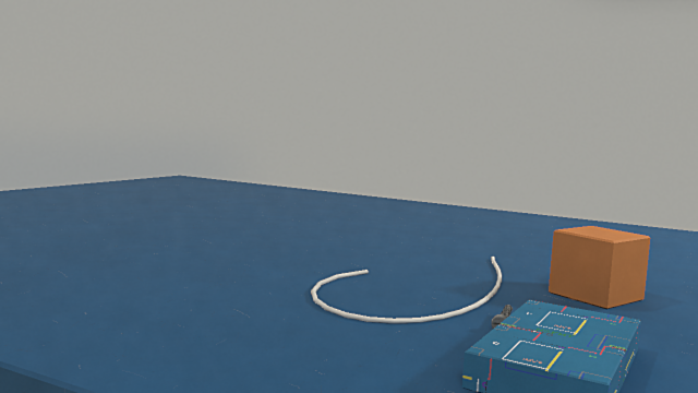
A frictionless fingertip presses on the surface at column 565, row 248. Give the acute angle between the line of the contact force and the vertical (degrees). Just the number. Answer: 90
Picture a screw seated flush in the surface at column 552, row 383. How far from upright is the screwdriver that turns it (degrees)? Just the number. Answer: 90
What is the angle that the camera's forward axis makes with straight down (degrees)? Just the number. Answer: 83
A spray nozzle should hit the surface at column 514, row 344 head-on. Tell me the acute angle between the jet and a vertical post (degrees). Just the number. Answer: 0
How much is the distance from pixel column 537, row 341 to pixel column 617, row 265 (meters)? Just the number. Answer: 0.178
